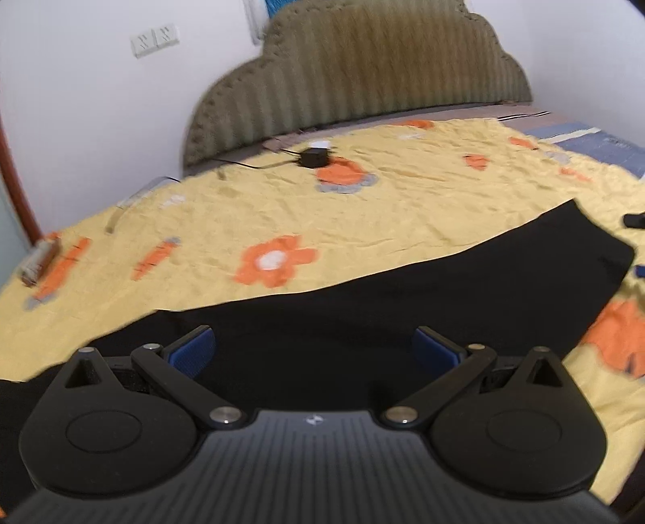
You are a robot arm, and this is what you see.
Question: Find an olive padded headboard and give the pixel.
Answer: (363, 77)

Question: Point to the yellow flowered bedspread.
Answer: (282, 202)

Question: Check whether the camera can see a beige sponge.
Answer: no

